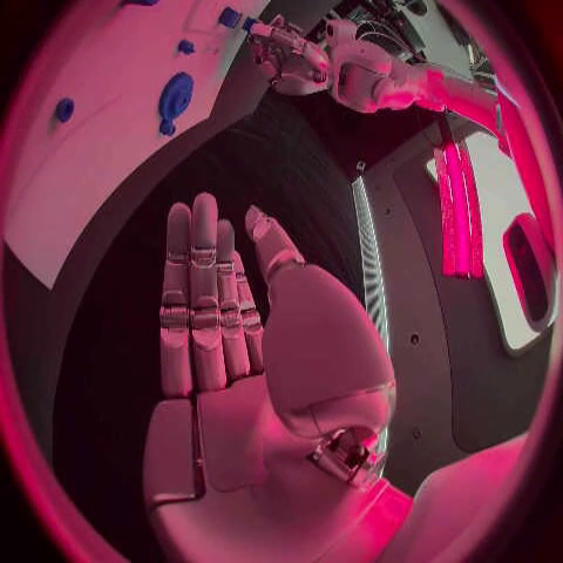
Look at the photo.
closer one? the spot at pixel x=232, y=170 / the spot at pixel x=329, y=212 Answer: spot at pixel x=232, y=170
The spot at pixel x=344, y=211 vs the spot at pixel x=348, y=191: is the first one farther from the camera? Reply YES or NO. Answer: NO
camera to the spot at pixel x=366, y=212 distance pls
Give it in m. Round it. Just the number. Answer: 2.1
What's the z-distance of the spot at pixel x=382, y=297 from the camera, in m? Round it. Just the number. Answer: 1.6
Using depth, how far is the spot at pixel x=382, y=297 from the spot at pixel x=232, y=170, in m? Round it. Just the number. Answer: 1.8
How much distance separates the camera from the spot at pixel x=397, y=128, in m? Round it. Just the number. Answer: 1.6
